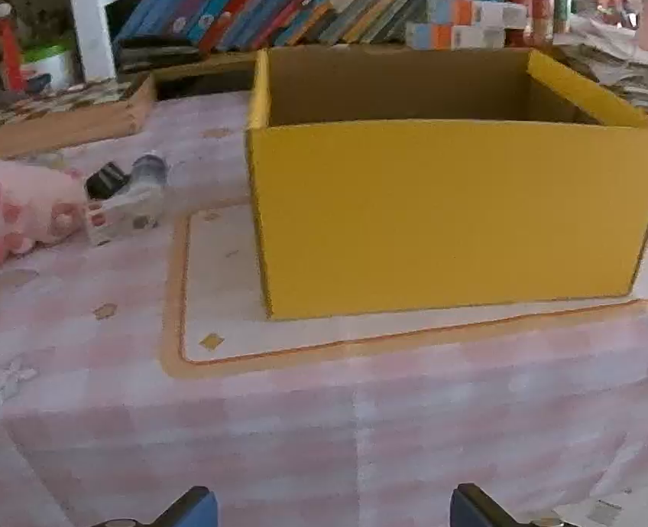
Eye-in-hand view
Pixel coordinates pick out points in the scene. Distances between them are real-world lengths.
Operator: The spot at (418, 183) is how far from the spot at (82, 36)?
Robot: About 0.642 m.
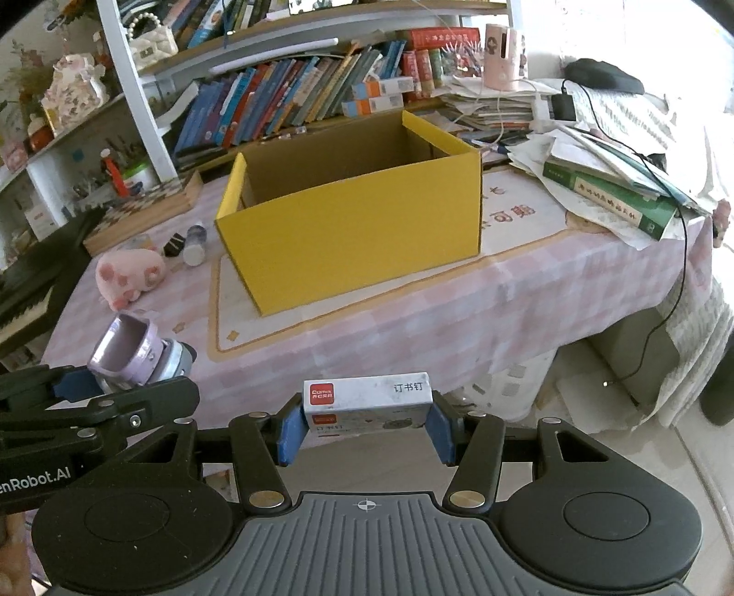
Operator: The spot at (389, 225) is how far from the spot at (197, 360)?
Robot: About 0.230 m.
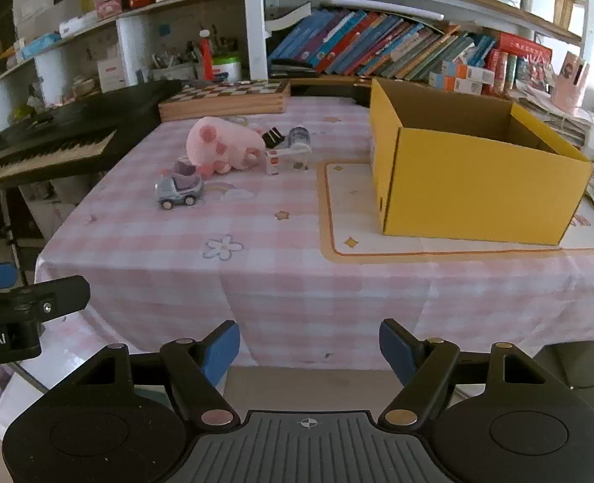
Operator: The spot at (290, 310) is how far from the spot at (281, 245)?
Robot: About 0.066 m.
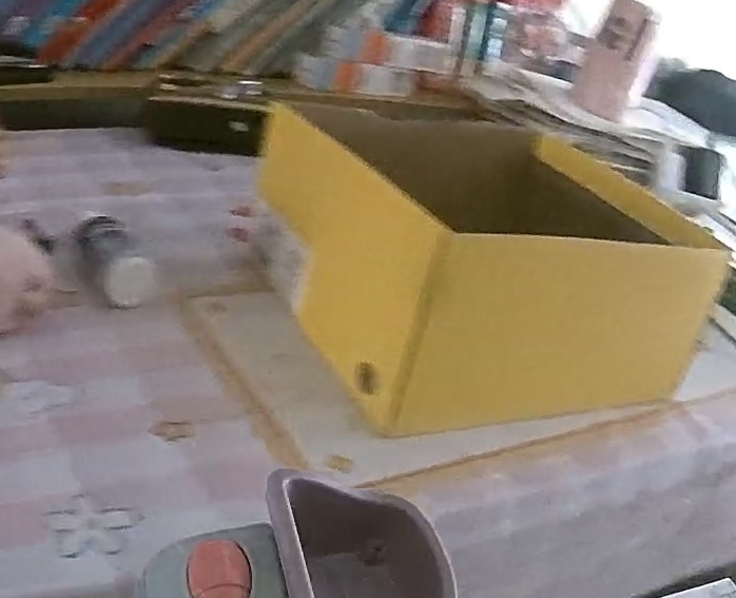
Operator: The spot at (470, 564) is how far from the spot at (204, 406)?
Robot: About 0.165 m.
